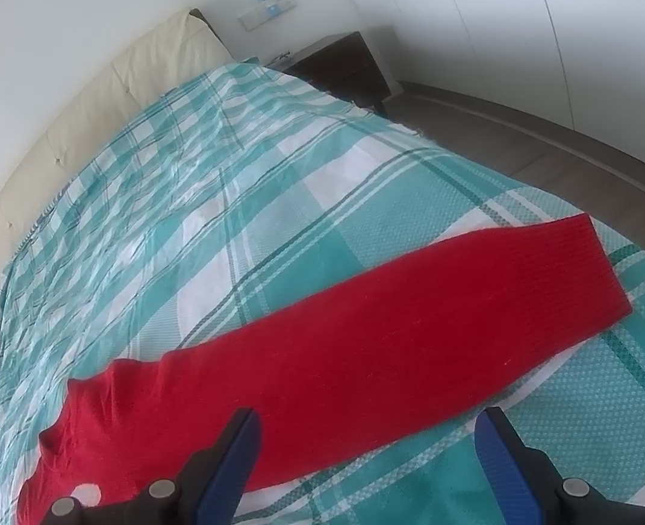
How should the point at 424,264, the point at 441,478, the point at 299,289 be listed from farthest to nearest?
the point at 299,289
the point at 424,264
the point at 441,478

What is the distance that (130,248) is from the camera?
0.654 m

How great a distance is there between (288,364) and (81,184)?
1.407 m

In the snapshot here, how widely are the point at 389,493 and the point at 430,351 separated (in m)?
0.073

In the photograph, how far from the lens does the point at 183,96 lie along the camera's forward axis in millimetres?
1264

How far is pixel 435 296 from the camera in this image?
0.185m

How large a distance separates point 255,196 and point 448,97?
1.355 m

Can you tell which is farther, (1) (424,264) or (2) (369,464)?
(1) (424,264)

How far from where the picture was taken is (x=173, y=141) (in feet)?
3.745

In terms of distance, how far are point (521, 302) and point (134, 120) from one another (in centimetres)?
150.8

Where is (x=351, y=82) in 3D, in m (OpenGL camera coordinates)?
(0.098, 0.744, -1.399)

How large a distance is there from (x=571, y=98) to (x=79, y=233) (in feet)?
5.376

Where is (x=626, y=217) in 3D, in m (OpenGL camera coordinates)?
(0.736, 0.144, -0.687)

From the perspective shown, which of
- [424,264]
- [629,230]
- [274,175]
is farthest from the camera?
[629,230]

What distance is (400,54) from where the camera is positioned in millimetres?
1531

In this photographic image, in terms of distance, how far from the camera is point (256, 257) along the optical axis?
0.313 m

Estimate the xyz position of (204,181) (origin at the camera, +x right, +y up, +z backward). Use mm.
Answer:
(-210, 147, -625)

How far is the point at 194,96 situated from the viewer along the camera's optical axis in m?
1.244

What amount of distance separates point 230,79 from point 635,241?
1.300 m

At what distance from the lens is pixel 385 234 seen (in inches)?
9.25

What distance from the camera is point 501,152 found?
1.091 m

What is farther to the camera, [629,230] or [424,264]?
[629,230]

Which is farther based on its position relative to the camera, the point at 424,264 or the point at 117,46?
the point at 117,46
